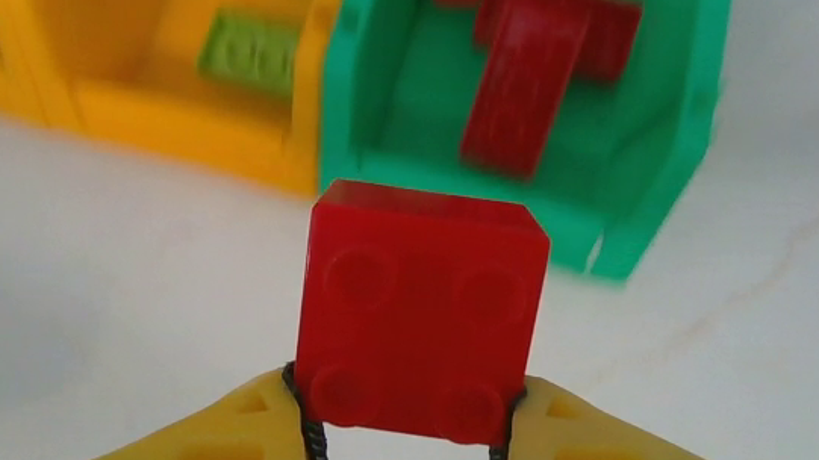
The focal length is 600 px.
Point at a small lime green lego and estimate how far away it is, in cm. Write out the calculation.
Pixel: (249, 50)
Opposite edges: (243, 84), (260, 18)
Size in the image = sqrt((260 - 243)^2 + (84 - 18)^2) = 68 px
Actual size: about 3.2 cm
Distance = focal length * actual size / size in the image = 600 * 3.2 / 68 = 28.2 cm
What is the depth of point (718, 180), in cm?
25.2
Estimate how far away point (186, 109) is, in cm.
23.3
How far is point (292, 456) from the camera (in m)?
0.068
